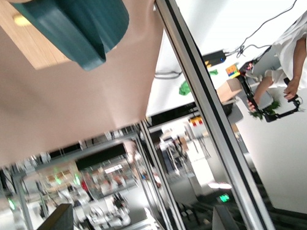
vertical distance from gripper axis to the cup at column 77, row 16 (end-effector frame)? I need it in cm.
Jog 15 centimetres up.
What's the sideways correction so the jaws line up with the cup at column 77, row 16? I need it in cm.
It comes to 5 centimetres left.
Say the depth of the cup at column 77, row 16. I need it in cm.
It's roughly 18 centimetres from the lens.
